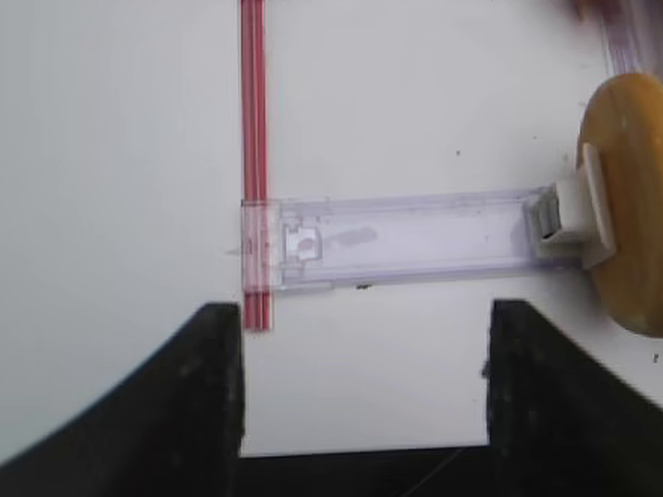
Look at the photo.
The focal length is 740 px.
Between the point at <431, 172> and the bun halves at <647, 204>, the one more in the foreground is the bun halves at <647, 204>.
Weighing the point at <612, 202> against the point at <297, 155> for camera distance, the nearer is the point at <612, 202>.
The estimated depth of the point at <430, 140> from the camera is 320 mm.
